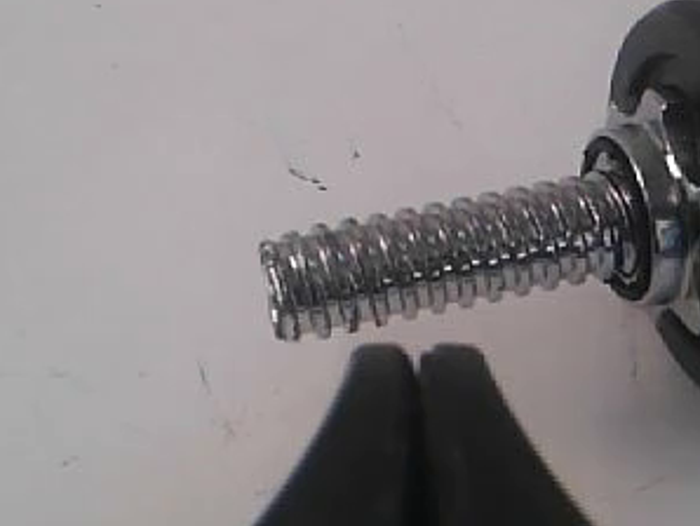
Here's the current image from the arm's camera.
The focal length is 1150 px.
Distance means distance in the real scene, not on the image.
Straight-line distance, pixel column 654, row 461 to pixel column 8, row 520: 14 centimetres.
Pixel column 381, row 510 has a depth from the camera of 9 centimetres.
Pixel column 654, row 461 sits 26 centimetres from the camera.
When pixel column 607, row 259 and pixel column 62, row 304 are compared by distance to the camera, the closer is pixel column 607, row 259.
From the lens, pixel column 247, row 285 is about 29 centimetres away.
